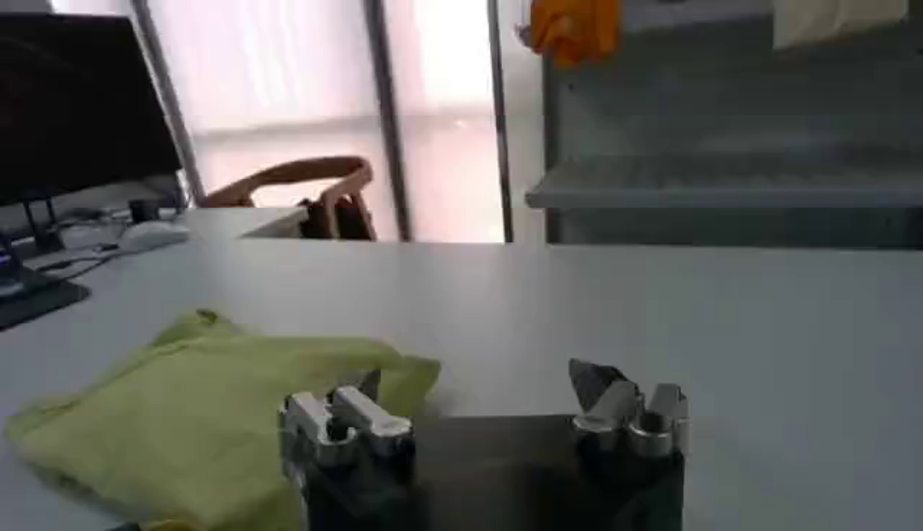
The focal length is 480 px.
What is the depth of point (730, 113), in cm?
124.2
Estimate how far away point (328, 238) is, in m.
1.601
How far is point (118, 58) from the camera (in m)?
0.978
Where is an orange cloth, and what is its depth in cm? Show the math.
Position in the image: (574, 25)
Opposite edges: (531, 33), (617, 33)
Size in pixels = 617 − 531 = 86 px
Real size ≈ 17.7 cm
Distance from the camera = focal length × real size / size in pixels = 480 × 17.7 / 86 = 98.8 cm
